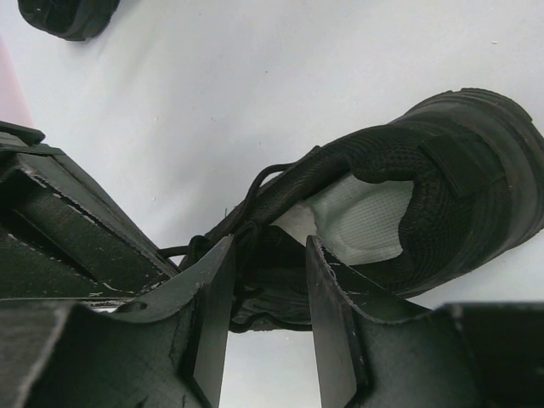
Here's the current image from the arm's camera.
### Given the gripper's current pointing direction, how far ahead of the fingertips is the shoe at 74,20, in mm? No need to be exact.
324

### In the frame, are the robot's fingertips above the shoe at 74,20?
no

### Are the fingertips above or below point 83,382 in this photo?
above

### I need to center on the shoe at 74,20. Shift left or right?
left

